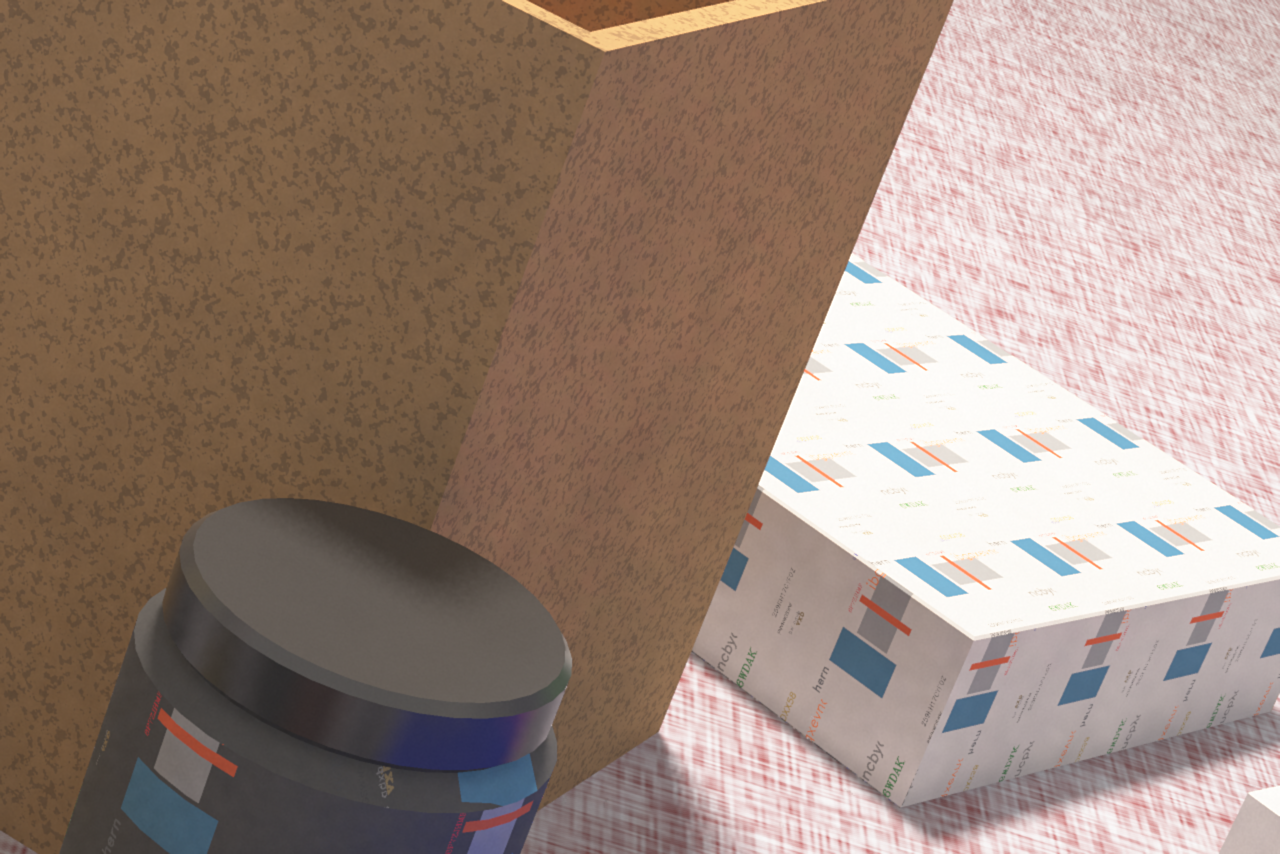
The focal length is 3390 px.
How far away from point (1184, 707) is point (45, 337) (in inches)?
16.66

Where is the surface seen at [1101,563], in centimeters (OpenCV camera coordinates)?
(13.2, 3.9, 96.7)

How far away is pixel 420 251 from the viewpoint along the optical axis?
2.194 ft

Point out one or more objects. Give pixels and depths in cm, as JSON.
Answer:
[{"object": "jar", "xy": [326, 696], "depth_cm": 59.5}]

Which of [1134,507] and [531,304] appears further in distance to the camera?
[1134,507]

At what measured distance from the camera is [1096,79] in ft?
5.70

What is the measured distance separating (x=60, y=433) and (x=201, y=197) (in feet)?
0.21

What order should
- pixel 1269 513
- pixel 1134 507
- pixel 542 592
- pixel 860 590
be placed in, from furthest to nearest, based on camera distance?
1. pixel 1269 513
2. pixel 1134 507
3. pixel 860 590
4. pixel 542 592

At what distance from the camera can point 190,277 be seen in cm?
69.3

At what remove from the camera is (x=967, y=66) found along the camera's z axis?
1.67 m

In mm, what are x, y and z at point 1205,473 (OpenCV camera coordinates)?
(207, 17, 1241)

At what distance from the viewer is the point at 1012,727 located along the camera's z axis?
929 millimetres

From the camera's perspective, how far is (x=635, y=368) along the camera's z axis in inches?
29.29

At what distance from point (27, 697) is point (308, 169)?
14.0 centimetres

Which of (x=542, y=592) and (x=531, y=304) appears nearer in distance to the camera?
(x=531, y=304)

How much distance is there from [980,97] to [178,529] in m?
0.97

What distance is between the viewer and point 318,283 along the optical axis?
0.68 metres

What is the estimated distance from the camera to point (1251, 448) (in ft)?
4.22
